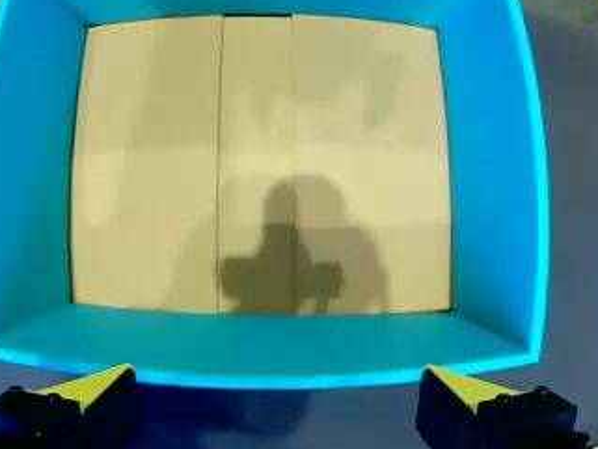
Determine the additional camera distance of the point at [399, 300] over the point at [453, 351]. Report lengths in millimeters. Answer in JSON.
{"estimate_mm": 112}

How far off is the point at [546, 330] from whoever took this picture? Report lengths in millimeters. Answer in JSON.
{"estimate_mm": 358}

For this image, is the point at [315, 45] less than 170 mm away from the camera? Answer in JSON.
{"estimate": false}

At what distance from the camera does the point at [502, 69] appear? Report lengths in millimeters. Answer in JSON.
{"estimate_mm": 241}

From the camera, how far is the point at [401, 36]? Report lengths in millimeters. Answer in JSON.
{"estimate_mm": 343}

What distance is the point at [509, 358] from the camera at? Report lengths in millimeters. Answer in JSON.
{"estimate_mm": 210}

